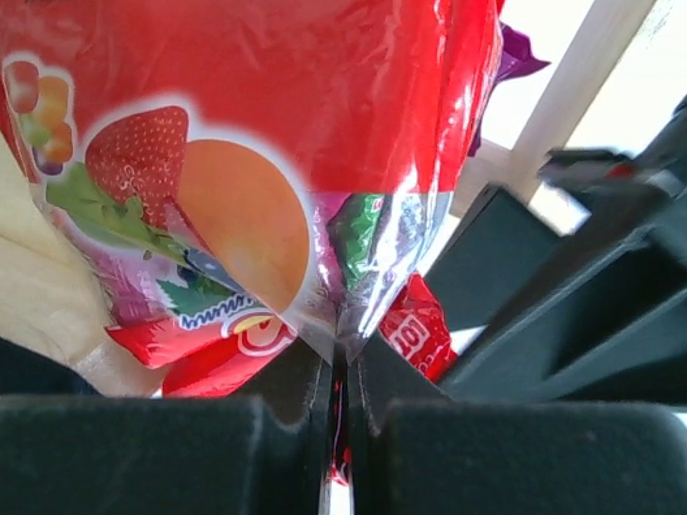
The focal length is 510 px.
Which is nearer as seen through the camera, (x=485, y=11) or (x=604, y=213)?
(x=485, y=11)

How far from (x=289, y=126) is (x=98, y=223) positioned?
0.06 metres

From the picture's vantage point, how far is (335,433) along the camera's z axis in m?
0.09

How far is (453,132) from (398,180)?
0.02 meters

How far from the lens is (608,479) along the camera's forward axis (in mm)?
31

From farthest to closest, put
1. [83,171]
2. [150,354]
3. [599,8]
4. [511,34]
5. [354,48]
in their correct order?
1. [599,8]
2. [511,34]
3. [150,354]
4. [83,171]
5. [354,48]

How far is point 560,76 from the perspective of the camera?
0.51 metres

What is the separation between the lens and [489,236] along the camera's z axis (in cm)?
22.5

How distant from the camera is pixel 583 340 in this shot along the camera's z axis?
144 mm

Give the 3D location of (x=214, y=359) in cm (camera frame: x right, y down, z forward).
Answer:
(-3.6, 2.8, 14.4)

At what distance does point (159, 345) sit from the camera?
0.456 ft

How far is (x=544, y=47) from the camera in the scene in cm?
51.0

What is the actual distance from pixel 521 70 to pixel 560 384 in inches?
14.00

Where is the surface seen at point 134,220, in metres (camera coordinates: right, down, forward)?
(-0.048, -0.009, 0.118)

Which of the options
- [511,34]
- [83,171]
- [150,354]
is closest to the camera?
[83,171]

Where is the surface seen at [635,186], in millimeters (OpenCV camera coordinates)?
(75, -18, 129)

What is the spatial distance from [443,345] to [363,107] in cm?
8.0

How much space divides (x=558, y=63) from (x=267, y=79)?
0.50 metres

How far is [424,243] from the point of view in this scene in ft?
0.34

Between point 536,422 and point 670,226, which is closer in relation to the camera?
point 536,422

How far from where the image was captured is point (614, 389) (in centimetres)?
14.7

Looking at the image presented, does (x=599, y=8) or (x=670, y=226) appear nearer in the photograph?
(x=670, y=226)
